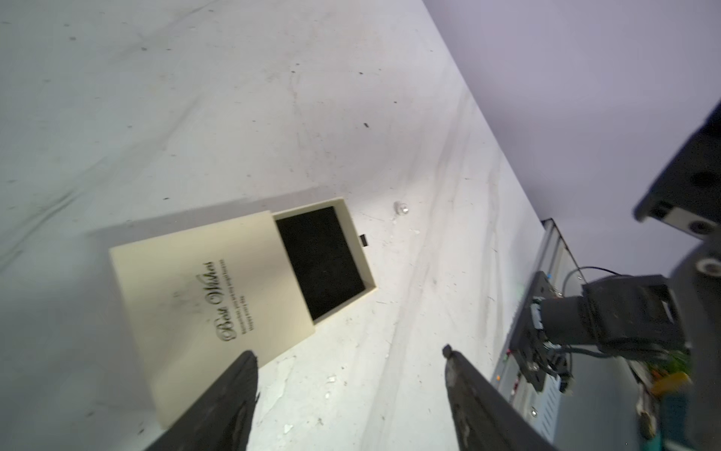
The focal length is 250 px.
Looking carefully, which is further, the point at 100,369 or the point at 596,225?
the point at 596,225

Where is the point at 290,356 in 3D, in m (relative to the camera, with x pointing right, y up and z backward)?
(-0.046, -0.089, -0.179)

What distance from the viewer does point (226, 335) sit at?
0.431ft

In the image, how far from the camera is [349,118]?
295 mm

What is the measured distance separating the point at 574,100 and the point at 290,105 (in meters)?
0.550

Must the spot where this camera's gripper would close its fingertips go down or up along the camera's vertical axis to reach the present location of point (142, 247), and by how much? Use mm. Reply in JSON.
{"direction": "up", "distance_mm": 39}

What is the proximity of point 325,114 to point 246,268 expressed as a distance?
187 mm

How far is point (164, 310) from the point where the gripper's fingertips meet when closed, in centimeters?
9.6

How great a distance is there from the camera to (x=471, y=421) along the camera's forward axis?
0.078 metres

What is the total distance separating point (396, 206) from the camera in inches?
11.56

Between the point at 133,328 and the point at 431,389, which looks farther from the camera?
the point at 431,389

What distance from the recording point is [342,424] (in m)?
0.185

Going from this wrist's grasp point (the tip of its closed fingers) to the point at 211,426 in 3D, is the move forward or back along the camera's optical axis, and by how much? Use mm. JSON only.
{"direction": "back", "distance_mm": 29}

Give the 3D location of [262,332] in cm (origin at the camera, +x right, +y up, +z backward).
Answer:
(-5.2, -5.7, -14.1)

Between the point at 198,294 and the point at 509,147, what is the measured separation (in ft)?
2.129

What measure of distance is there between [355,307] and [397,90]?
304 millimetres

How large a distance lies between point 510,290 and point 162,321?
16.81 inches

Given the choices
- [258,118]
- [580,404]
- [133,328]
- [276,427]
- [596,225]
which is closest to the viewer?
[133,328]

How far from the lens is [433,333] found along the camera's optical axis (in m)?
0.265

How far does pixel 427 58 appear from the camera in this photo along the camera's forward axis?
0.481 meters

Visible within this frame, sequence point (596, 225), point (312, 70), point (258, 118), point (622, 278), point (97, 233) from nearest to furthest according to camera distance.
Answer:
1. point (97, 233)
2. point (258, 118)
3. point (312, 70)
4. point (622, 278)
5. point (596, 225)

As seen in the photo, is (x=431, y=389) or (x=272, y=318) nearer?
(x=272, y=318)

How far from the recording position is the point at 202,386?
0.120 m

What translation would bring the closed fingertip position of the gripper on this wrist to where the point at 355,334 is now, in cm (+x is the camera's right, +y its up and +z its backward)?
(0.0, -3.8, -11.8)

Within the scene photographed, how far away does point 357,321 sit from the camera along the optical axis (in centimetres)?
21.8

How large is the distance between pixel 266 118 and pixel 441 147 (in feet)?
0.912

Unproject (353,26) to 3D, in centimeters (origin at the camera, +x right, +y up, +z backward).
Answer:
(-0.3, 26.2, -36.1)
